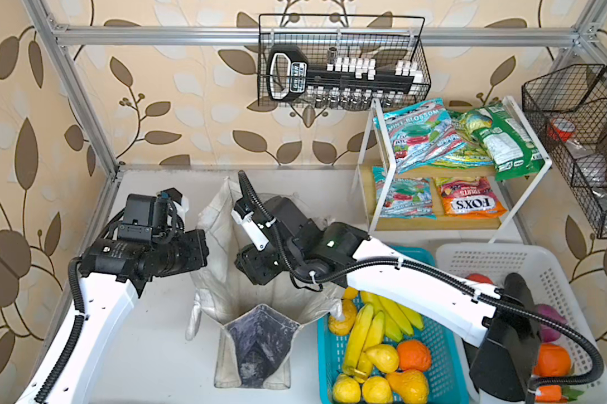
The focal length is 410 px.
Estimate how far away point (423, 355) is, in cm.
81.5
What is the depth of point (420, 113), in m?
0.787
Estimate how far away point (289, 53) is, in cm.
81.5
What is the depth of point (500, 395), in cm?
49.8
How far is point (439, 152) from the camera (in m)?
0.726
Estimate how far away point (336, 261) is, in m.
0.548
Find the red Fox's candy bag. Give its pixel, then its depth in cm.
(465, 199), 91.3 cm
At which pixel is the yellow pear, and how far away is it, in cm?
(412, 385), 78.1 cm
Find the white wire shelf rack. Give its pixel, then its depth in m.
(436, 168), 0.766 m
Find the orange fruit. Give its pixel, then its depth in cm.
(411, 354), 81.9 cm
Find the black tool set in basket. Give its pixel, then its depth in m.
(340, 82), 0.853 m
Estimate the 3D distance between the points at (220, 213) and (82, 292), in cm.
34.4
